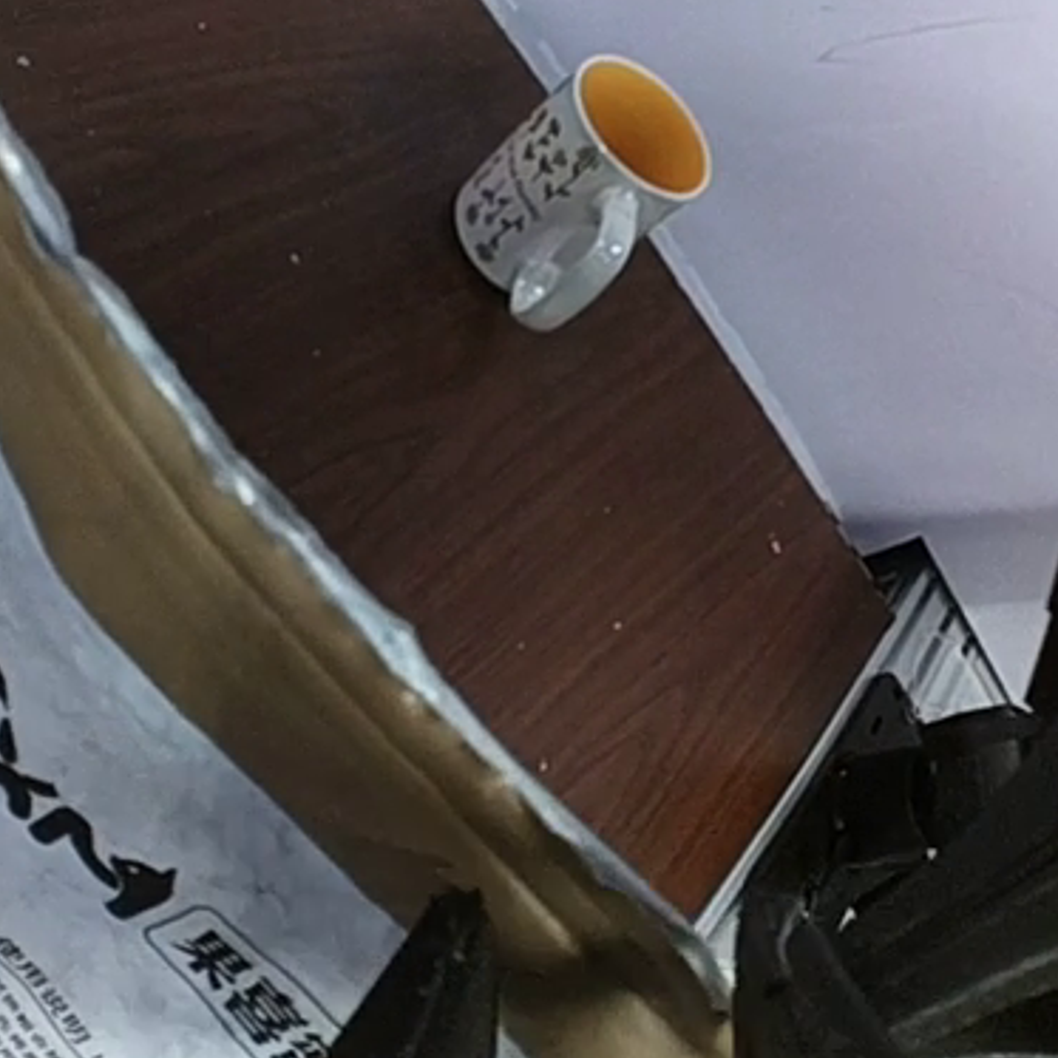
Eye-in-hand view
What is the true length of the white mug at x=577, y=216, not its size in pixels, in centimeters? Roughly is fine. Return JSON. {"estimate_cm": 14}
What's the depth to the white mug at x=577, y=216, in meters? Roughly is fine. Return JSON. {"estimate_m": 0.46}
